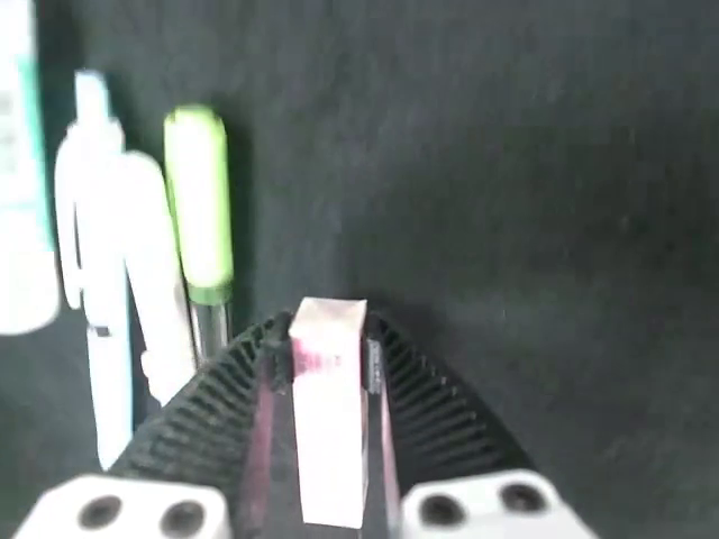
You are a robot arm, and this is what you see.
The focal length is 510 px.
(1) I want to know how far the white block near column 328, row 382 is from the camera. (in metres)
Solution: It's 0.129 m away.
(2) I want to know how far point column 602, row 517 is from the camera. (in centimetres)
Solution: Close to 18.7 cm.
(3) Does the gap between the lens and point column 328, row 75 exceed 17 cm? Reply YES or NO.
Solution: NO.
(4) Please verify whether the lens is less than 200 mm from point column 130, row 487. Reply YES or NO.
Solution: YES.
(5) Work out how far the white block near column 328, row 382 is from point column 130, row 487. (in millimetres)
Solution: roughly 59 mm
